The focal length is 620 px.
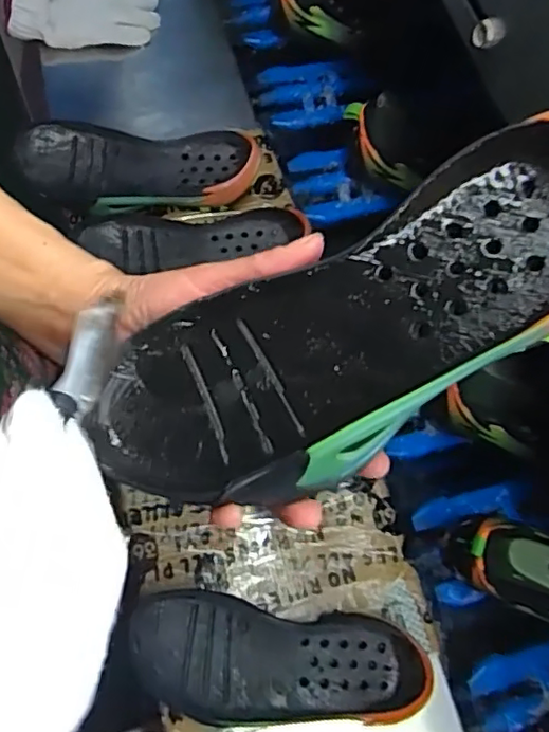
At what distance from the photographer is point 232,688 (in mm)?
526

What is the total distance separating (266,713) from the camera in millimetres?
522

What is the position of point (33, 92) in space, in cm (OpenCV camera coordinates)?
(-35.5, -40.4, 85.1)

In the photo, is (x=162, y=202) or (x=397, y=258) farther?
(x=162, y=202)

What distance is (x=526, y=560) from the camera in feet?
1.698

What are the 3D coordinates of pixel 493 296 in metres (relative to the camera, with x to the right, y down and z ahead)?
(0.085, -0.029, 0.251)

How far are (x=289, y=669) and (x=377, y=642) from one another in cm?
7.7

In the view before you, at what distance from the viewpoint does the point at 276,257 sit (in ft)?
0.919

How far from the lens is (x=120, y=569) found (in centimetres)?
22.6

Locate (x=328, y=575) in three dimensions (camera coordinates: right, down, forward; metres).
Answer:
(0.045, 0.183, 0.580)

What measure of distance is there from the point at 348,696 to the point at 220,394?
14.26 inches

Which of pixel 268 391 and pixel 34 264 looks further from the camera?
pixel 34 264

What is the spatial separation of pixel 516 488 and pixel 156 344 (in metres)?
0.498

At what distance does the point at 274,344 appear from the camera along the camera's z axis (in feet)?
0.928

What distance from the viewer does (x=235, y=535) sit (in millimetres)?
576

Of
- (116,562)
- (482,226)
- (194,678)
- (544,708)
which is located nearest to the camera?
(116,562)

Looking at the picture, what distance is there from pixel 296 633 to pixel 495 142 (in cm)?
43.0

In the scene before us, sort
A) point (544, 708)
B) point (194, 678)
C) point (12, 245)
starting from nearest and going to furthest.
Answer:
point (12, 245), point (194, 678), point (544, 708)

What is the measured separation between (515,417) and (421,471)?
330 millimetres

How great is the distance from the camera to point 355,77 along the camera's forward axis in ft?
2.585

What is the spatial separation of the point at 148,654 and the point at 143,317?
34.1cm

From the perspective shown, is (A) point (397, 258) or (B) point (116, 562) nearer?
(B) point (116, 562)

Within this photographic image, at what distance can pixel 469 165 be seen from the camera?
25.5 cm
